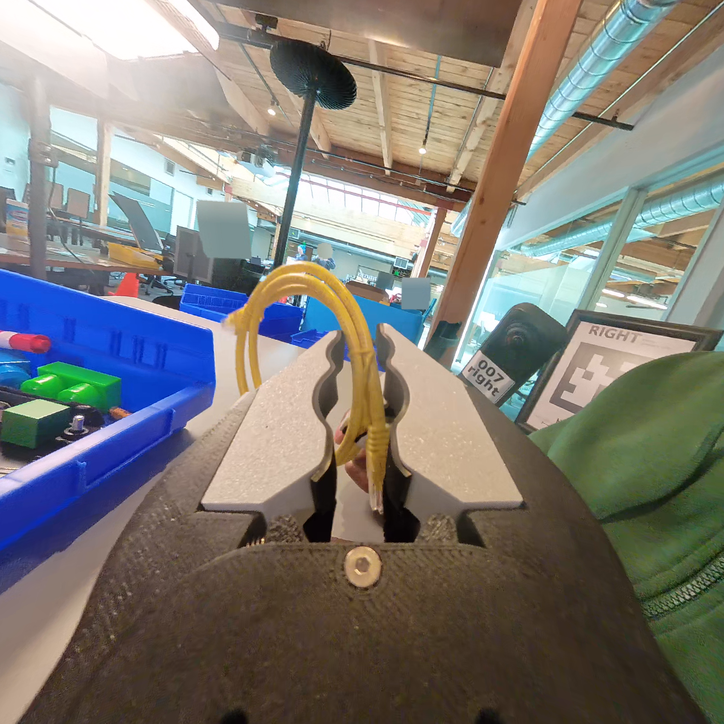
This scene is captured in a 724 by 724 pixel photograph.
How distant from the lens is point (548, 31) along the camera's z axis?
143.4 centimetres

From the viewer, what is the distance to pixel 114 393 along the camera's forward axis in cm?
28.9

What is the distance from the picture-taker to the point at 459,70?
3.133m

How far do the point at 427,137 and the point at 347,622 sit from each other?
5737mm

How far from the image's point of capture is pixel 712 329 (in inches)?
19.77

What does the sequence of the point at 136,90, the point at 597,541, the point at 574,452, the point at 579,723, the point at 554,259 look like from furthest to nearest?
the point at 554,259, the point at 136,90, the point at 574,452, the point at 597,541, the point at 579,723

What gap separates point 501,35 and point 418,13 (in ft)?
1.581

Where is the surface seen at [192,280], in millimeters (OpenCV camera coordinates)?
(-1141, -548, 2049)

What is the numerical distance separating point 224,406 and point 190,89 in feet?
1.964

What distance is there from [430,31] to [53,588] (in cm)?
259.2

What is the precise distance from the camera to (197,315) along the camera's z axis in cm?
77.3

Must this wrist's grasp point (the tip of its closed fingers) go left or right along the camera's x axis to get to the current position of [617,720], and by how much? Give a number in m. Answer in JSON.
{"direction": "right", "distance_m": 0.030}

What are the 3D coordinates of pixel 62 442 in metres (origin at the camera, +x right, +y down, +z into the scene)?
(-0.226, 0.061, 0.230)

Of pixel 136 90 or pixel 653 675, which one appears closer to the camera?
pixel 653 675

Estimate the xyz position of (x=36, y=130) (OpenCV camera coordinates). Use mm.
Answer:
(-575, -409, 536)

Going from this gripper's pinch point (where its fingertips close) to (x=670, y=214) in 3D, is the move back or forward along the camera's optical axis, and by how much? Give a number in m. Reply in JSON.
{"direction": "forward", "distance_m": 2.522}

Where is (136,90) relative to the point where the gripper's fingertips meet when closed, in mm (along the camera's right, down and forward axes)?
(-448, -521, 450)

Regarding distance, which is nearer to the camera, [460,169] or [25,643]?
[25,643]

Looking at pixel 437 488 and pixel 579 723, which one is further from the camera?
pixel 437 488

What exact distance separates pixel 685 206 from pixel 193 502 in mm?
3871

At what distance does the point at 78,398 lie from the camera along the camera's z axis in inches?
10.35

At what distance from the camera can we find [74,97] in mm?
4823

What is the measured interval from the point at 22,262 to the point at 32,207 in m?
1.296

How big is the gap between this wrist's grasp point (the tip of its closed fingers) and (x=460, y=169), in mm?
5696

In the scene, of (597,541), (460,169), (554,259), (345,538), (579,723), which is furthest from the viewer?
(460,169)

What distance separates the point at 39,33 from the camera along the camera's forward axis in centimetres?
48.8

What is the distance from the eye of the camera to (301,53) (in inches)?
49.87
